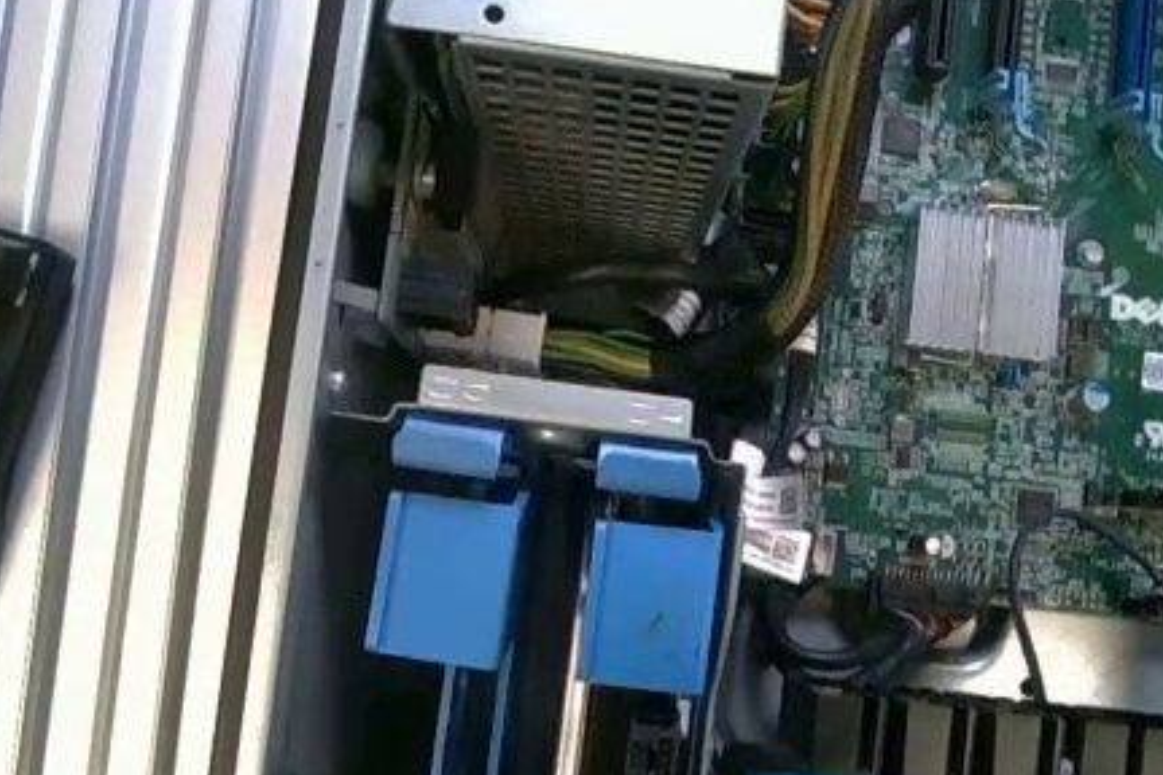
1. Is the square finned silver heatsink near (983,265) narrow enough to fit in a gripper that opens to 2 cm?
No
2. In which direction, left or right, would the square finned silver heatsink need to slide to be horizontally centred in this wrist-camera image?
left
